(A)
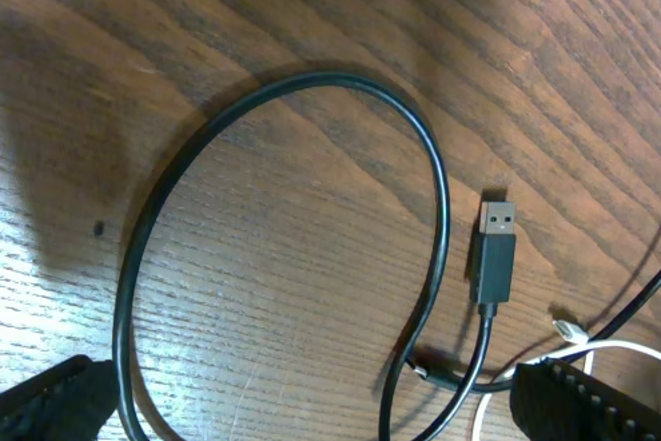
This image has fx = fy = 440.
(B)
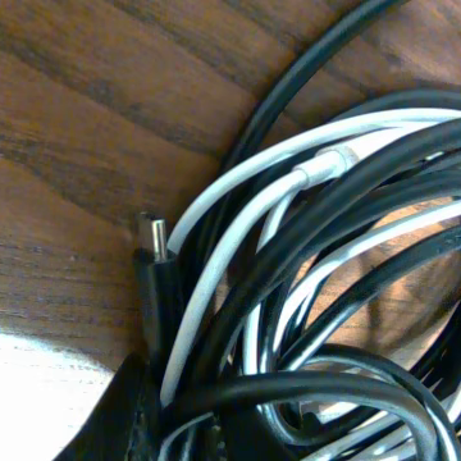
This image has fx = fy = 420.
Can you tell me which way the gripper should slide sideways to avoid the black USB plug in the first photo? Left
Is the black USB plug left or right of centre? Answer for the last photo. Left
